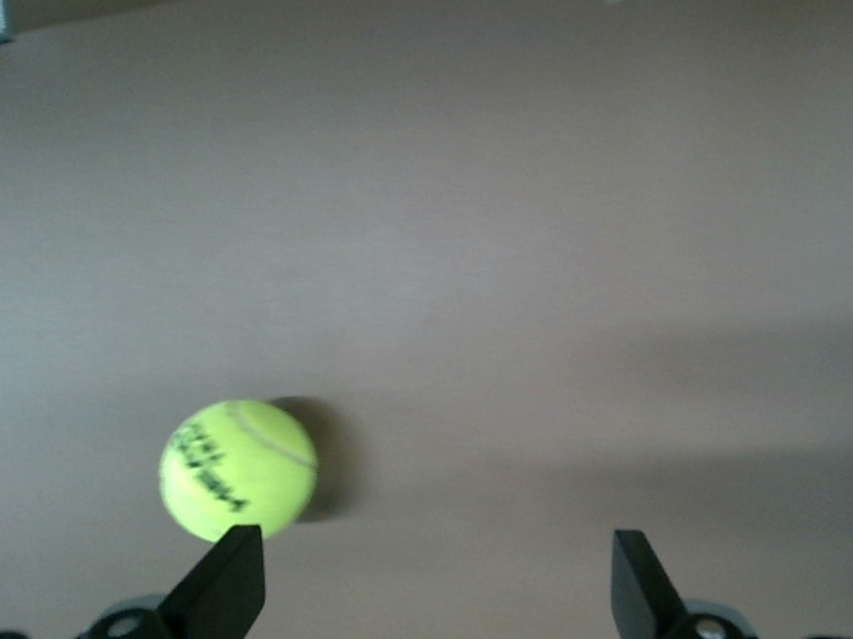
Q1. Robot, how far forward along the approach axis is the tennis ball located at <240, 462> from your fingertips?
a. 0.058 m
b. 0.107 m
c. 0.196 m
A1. b

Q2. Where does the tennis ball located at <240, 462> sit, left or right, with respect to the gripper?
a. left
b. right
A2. a

